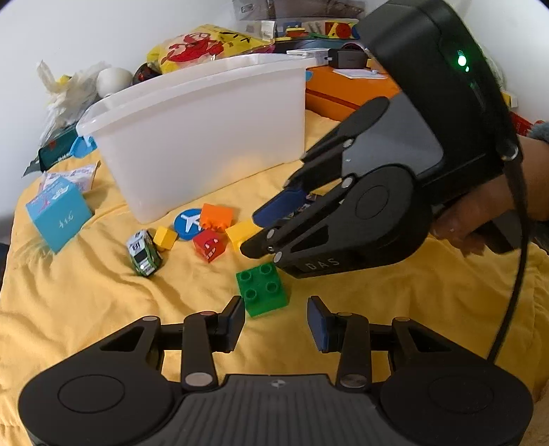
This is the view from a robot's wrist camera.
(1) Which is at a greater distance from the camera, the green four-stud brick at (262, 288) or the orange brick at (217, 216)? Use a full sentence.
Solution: Between the green four-stud brick at (262, 288) and the orange brick at (217, 216), the object deeper in the scene is the orange brick.
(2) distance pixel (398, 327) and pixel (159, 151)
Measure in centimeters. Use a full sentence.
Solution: Pixel (398, 327) and pixel (159, 151) sit about 25.0 cm from each other.
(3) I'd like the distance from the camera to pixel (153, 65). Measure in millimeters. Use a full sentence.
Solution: The z-distance from the camera to pixel (153, 65) is 524 mm.
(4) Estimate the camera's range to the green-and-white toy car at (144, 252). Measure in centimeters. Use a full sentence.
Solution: The camera sees the green-and-white toy car at (144, 252) at a depth of 22.0 cm.
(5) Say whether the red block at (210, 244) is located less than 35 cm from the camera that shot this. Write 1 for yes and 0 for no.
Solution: 1
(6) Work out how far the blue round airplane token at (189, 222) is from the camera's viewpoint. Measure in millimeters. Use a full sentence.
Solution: From the lens, the blue round airplane token at (189, 222) is about 260 mm away.
